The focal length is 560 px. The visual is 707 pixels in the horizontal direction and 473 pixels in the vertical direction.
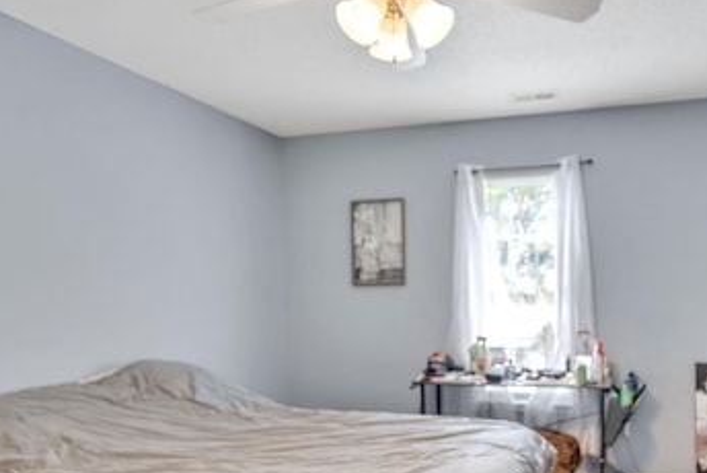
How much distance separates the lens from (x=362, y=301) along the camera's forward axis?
13.8 ft

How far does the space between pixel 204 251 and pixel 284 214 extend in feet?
2.99

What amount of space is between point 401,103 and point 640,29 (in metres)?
1.55

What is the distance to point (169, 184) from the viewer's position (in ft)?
11.6

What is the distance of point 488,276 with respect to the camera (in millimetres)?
3728

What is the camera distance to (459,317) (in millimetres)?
3712

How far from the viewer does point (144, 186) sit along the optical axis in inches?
133

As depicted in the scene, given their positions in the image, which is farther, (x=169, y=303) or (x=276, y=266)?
(x=276, y=266)

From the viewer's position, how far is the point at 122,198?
10.7 feet

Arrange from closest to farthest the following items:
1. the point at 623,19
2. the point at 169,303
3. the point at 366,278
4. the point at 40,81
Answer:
the point at 623,19 → the point at 40,81 → the point at 169,303 → the point at 366,278

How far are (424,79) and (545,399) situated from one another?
2.11 m

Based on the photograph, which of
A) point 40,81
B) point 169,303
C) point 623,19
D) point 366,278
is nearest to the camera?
point 623,19

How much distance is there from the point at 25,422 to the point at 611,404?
300cm

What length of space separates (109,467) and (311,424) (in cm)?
81

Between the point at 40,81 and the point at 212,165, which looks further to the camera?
the point at 212,165

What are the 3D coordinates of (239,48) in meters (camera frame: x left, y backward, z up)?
(0.49, -2.96, 0.87)

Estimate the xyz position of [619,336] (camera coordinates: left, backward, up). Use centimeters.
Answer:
(-171, -332, -64)

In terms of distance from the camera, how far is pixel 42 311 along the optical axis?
111 inches

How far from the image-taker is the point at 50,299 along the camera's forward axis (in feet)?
9.41

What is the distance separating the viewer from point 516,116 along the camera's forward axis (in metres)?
3.74

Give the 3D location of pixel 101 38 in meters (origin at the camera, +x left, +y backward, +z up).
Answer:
(1.09, -2.98, 0.87)

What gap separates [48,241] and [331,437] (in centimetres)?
155

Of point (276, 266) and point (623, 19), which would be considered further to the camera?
point (276, 266)
